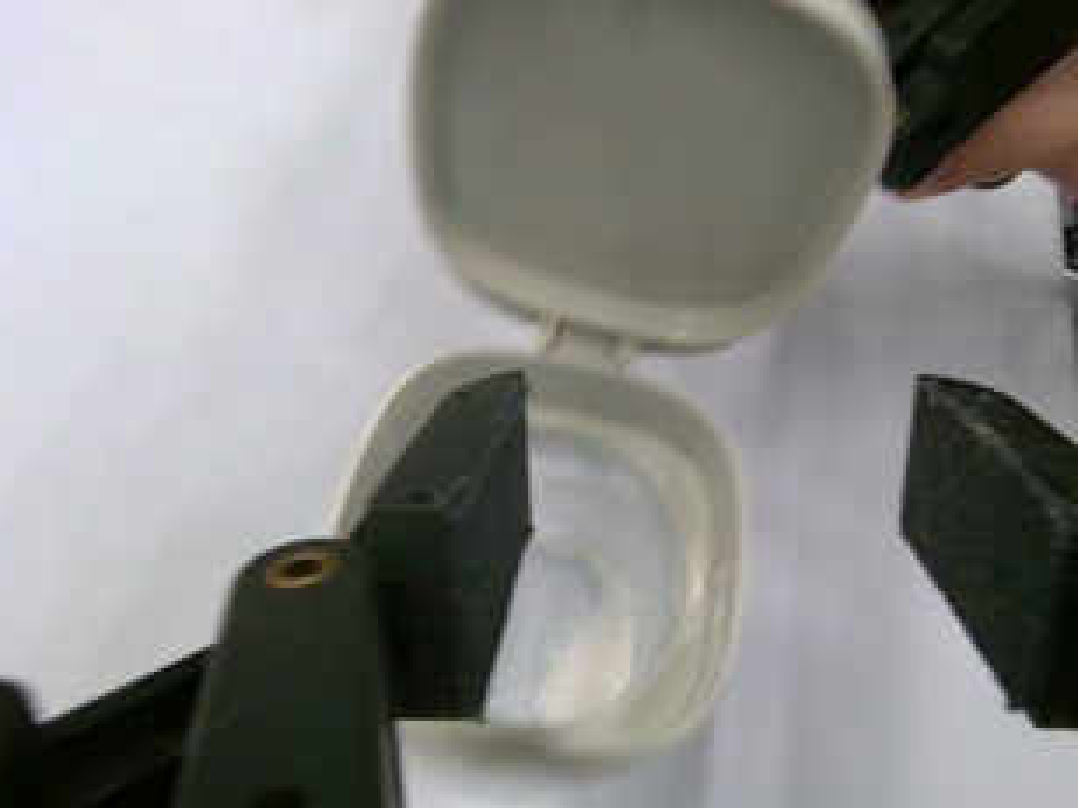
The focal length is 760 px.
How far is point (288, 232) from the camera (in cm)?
27.2
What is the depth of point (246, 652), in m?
0.06
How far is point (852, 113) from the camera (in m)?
0.11
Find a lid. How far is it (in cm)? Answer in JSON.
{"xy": [656, 159], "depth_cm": 12.6}
